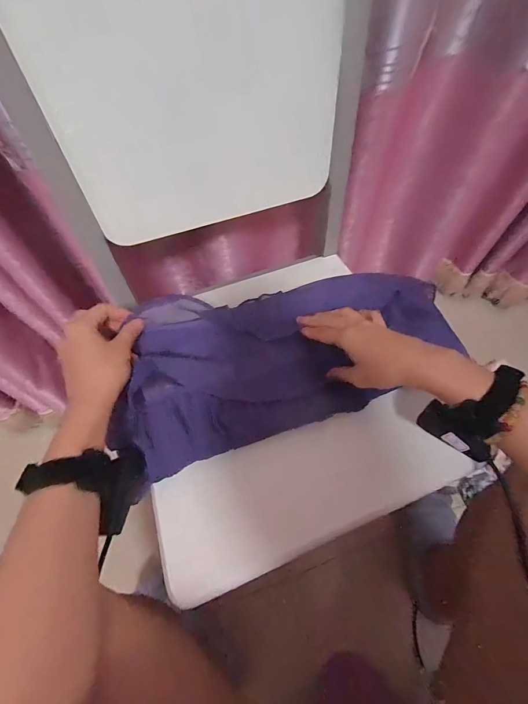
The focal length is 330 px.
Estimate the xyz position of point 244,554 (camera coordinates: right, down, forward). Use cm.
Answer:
(-2.2, 21.8, 35.5)

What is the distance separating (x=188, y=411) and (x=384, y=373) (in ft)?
0.725

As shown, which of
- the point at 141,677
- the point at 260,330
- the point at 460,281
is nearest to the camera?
the point at 141,677

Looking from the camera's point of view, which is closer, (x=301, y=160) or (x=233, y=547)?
(x=233, y=547)

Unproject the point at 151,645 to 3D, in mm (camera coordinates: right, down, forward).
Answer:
(-108, 282, 315)

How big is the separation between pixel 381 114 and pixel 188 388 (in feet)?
1.668

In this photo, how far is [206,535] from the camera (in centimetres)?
35.2

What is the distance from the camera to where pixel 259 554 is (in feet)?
1.176

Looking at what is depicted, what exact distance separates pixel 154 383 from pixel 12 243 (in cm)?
26.7

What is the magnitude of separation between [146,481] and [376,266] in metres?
0.737

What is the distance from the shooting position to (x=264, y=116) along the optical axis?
0.409m

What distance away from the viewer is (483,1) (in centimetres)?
45.7

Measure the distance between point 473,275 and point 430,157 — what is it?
0.502 m

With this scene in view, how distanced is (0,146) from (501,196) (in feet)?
3.134

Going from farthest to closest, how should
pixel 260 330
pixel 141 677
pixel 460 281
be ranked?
pixel 460 281, pixel 260 330, pixel 141 677

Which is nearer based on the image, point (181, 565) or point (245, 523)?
point (181, 565)

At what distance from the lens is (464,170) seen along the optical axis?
639mm

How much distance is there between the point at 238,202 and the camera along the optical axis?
1.546 feet

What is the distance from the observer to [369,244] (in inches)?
30.80

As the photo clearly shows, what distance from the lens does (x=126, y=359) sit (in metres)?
0.357

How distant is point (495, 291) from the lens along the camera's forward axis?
1.012 m

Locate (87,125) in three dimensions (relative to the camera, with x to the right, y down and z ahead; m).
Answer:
(-0.179, -0.229, 0.333)

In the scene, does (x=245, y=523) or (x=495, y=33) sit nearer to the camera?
(x=245, y=523)
